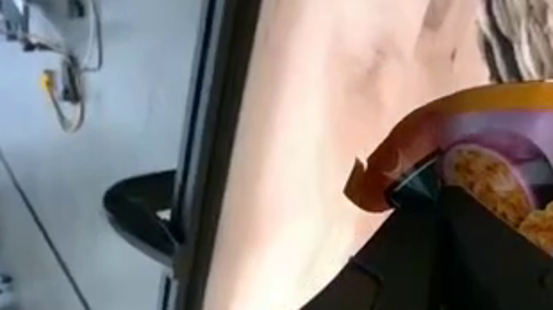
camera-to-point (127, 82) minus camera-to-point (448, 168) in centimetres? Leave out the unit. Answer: 240.6
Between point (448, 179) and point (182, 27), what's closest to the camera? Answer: point (448, 179)
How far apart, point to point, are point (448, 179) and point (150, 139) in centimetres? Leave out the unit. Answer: 239.0
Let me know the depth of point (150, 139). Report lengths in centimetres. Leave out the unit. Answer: 243.1
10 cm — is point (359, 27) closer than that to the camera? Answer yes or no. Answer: no
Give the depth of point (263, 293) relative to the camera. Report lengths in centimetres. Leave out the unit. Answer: 30.6
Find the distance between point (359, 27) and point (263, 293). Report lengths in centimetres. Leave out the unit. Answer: 15.2
